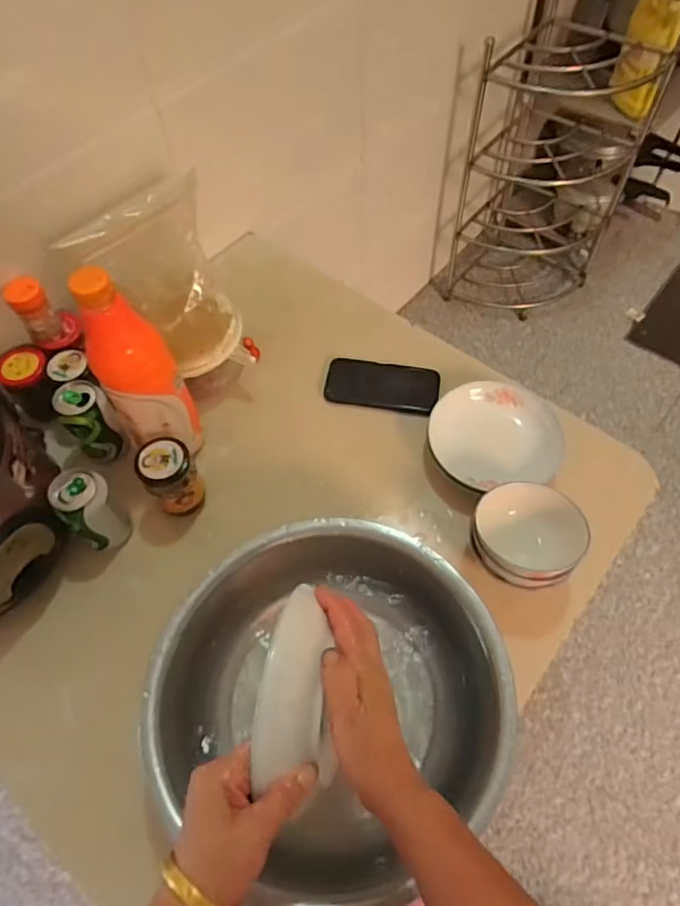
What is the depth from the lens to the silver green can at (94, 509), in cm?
67.6
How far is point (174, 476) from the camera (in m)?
0.668
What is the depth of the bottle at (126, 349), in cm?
66.3
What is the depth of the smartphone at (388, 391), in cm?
82.5
